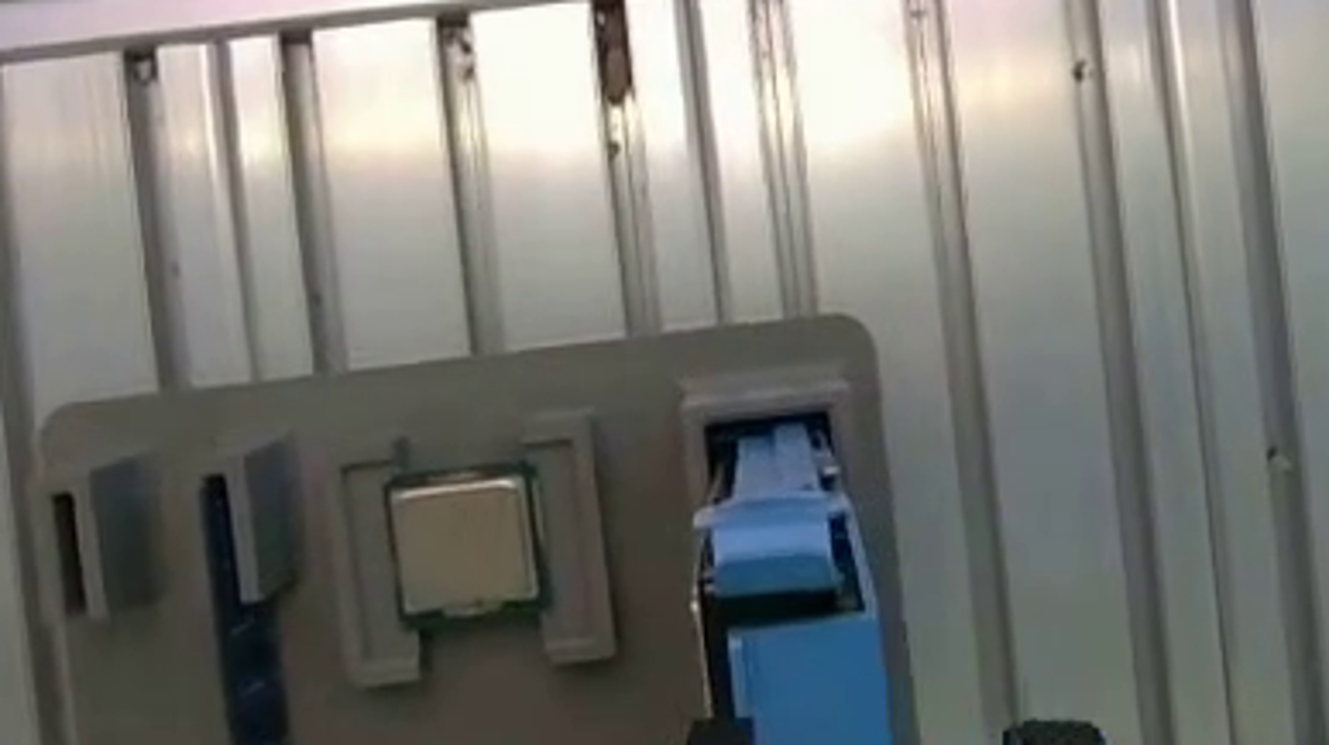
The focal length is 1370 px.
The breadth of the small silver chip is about 3.3cm.
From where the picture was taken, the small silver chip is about 32.4cm away.
